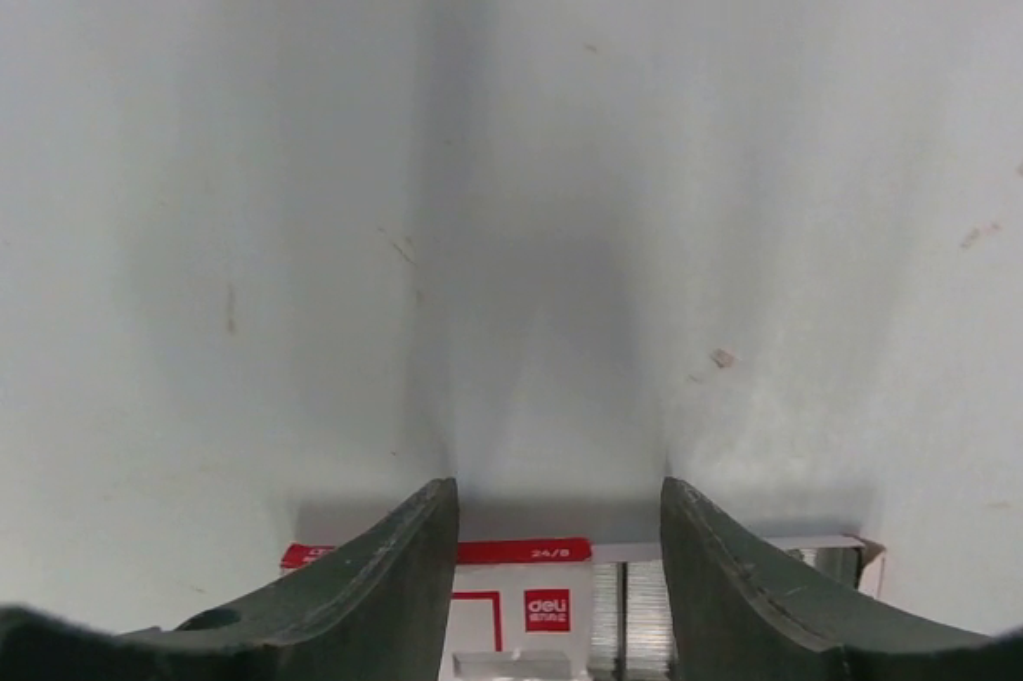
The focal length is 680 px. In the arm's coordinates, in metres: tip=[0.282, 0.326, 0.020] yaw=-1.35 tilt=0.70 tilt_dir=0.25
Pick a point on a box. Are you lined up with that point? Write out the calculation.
Box: pixel (522, 607)
Spot straight below the gripper: (558, 492)
Error right in the picture ≈ -0.008 m
Error up in the picture ≈ -0.028 m
Picture right, in the arm's axes = (cos(yaw), sin(yaw)) = (cos(-1.35), sin(-1.35)) = (0.219, -0.976)
Picture up, in the arm's axes = (-sin(yaw), cos(yaw)) = (0.976, 0.219)
Move = error right · picture right + error up · picture up = -0.008 · (0.219, -0.976) + (-0.028) · (0.976, 0.219) = (-0.029, 0.002) m
New position = tip + move = (0.282, 0.326) + (-0.029, 0.002) = (0.253, 0.328) m
Length of the move = √((-0.029)² + 0.002²) = 0.029 m
Lined up (within 0.02 m)? 0.029 ≥ 0.02, so no
